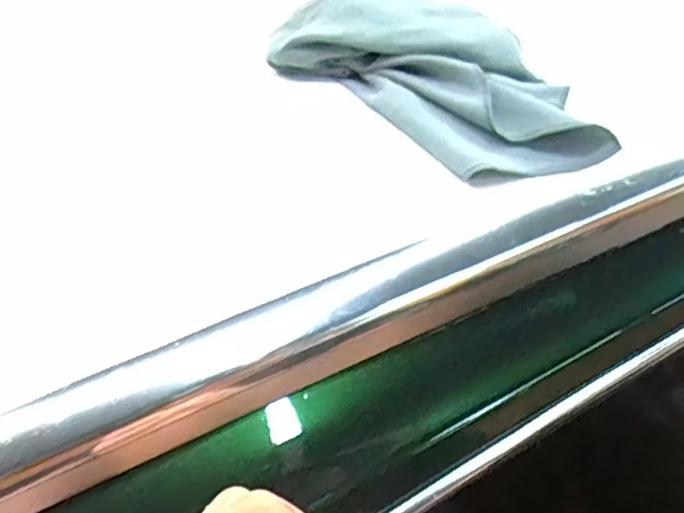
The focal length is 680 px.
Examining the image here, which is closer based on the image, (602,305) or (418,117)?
(602,305)

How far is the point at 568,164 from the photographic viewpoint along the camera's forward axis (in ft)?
1.456

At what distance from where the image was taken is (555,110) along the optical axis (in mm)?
448

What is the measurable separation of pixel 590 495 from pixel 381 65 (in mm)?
960

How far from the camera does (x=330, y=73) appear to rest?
20.26 inches

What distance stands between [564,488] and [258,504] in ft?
3.588

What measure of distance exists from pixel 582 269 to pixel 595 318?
0.029 m

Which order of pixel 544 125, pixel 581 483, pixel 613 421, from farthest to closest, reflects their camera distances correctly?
1. pixel 581 483
2. pixel 613 421
3. pixel 544 125

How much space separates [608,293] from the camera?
1.270 feet

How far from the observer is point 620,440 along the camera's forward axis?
1.073m

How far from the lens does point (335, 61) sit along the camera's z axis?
0.508m

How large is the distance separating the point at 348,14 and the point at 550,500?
1018 mm

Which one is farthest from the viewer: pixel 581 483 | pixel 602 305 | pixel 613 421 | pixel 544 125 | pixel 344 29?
pixel 581 483

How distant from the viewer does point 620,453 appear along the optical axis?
1.093 m

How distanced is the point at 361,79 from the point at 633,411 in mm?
761

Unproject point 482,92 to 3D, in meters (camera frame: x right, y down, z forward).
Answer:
(0.094, -0.110, 0.457)

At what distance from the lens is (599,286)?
386mm

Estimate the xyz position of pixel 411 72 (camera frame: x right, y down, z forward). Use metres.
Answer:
(0.050, -0.131, 0.487)

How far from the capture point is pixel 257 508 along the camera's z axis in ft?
0.761

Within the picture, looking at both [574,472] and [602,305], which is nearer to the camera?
[602,305]

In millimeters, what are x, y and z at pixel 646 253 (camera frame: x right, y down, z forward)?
(177, -2, 394)

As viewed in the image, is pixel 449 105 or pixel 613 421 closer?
pixel 449 105

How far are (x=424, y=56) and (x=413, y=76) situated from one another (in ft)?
0.056
